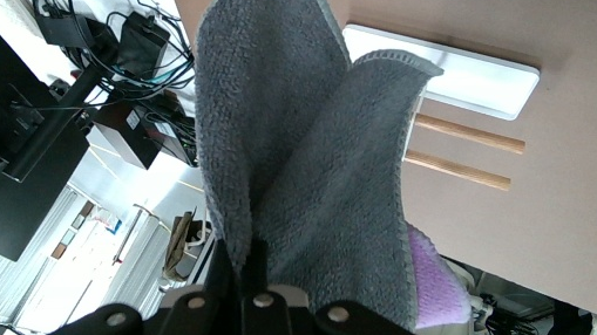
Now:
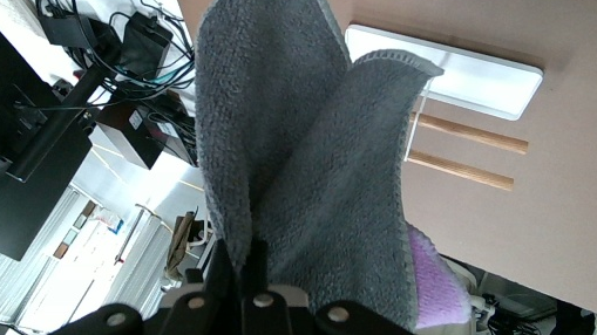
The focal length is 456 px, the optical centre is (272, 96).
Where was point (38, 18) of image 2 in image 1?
[34, 17]
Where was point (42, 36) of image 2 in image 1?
[39, 36]
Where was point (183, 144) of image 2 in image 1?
[181, 144]
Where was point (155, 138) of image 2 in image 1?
[152, 138]
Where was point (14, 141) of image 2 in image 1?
[11, 141]
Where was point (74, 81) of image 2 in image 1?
[71, 81]
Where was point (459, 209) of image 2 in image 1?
[456, 209]
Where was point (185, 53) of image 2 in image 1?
[183, 53]
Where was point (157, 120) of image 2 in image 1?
[155, 120]
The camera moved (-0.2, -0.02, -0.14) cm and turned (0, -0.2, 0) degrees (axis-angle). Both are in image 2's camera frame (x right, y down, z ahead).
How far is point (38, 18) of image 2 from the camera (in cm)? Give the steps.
Same point in image 1: (34, 17)
Lens distortion: small
Corrected for the turn = (34, 17) rotated by (0, 0.2, 0) degrees = (36, 17)
Shift in x = 36 - 38 = -2 px, too small to triangulate
Depth by eye: about 99.8 cm
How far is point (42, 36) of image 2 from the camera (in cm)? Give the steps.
Same point in image 1: (39, 36)
Lens distortion: small
Corrected for the turn = (39, 36) rotated by (0, 0.2, 0) degrees = (41, 36)
Shift in x = 41 - 42 = -1 px, too small to triangulate
Depth by eye: about 102.6 cm
